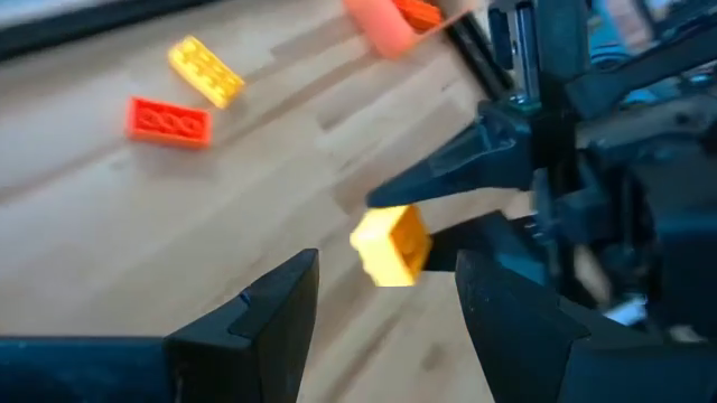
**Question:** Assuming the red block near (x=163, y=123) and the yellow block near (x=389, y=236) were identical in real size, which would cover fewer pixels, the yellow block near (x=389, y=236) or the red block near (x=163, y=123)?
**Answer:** the red block

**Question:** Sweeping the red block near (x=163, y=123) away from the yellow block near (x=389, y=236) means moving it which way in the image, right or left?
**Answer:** left

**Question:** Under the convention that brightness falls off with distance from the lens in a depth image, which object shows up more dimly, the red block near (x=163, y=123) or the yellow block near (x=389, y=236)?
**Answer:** the red block

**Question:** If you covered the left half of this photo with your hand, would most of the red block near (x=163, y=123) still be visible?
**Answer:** no

